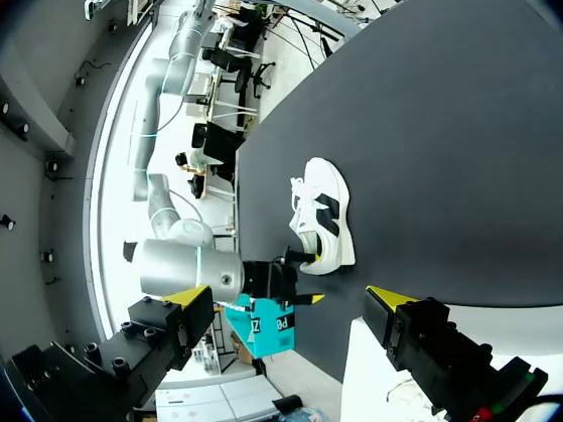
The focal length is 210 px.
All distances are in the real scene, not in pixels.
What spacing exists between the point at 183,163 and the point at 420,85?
2730 mm

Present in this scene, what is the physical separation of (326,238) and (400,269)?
0.169m

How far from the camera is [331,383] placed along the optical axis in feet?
4.860

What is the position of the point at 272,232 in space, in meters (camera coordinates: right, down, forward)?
(-0.036, 0.084, 0.844)

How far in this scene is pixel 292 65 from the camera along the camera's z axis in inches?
88.29

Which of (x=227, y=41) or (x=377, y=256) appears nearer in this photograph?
(x=377, y=256)

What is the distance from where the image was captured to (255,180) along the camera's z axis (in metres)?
1.022

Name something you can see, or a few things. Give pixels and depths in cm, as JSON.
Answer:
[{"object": "table shoe", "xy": [323, 216], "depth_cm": 45.3}]

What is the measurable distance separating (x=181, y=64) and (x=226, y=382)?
154.12 inches

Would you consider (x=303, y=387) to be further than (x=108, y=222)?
No

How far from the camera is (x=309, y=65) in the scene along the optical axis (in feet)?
6.306

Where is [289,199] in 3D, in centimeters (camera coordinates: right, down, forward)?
(2.8, -3.8, 73.0)

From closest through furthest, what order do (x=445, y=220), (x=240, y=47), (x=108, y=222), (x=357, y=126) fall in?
(x=445, y=220) < (x=357, y=126) < (x=108, y=222) < (x=240, y=47)

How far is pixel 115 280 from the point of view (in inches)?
100.11

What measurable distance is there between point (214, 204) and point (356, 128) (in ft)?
10.755

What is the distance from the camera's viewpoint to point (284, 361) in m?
2.253

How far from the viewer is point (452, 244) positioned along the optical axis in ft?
0.860

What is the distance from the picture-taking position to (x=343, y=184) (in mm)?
479
